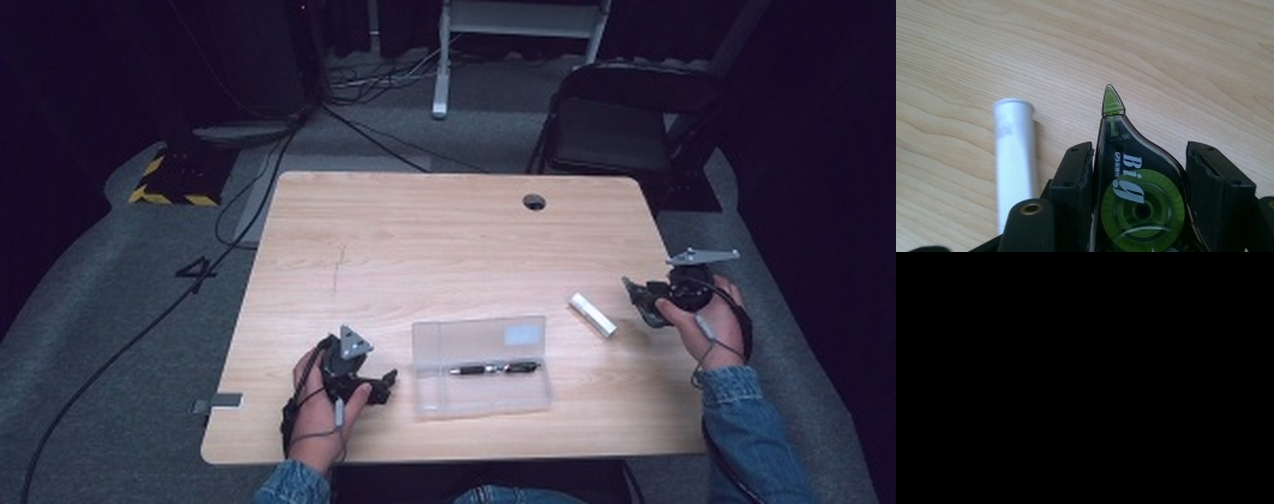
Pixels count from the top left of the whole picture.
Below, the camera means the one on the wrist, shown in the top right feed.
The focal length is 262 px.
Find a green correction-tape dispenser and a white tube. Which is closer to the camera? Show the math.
Green correction-tape dispenser: pixel (1136, 198), depth ~ 8.5 cm
White tube: pixel (1014, 159), depth ~ 15.1 cm
Comparison: 8.5 < 15.1
Closer to the camera: green correction-tape dispenser
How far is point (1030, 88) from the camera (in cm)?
19.9
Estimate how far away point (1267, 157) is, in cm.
17.3
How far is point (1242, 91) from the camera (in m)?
0.20
